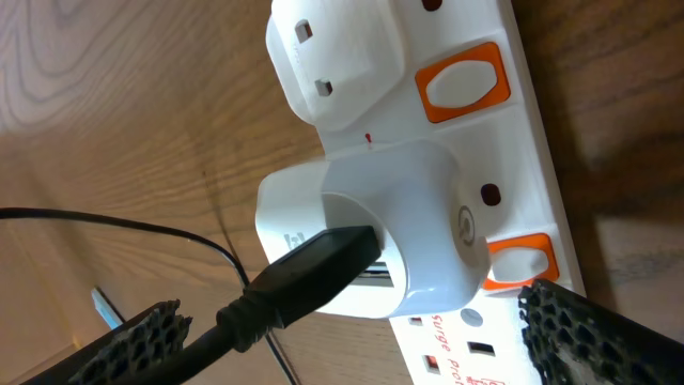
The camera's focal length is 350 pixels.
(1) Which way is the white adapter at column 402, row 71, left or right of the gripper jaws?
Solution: Right
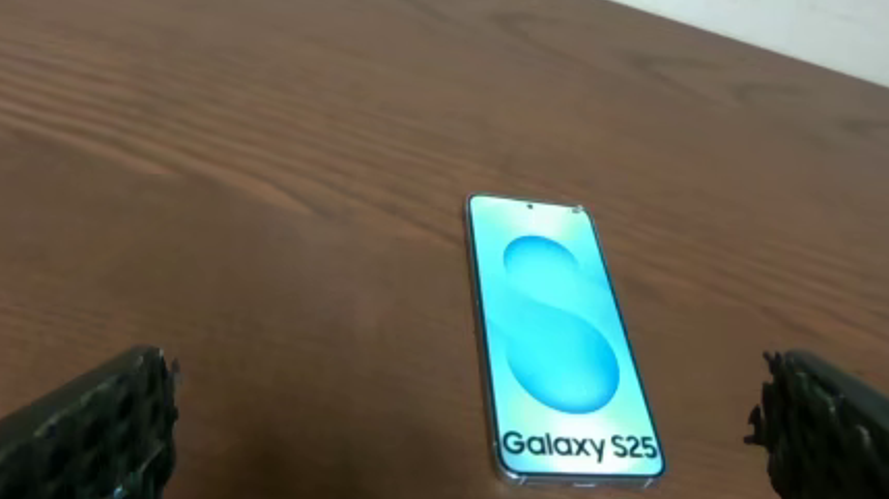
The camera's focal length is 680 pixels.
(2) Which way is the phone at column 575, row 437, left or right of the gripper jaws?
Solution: Right
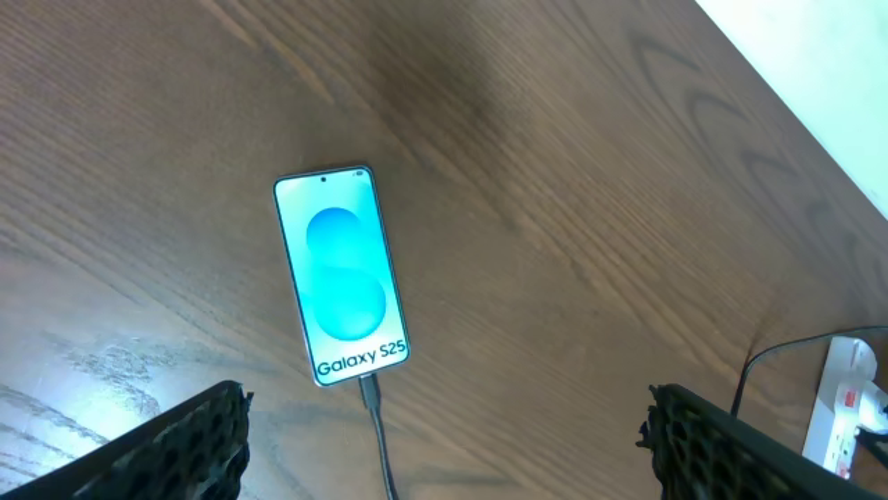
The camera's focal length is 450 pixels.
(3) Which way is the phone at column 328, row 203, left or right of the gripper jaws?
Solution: Left
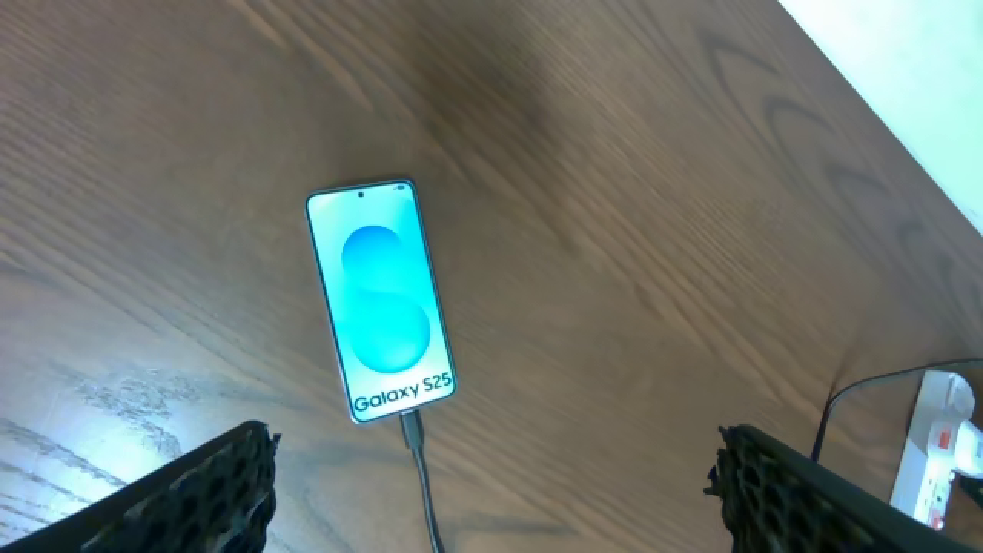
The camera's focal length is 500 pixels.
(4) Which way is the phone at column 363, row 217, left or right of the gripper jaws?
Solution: Left
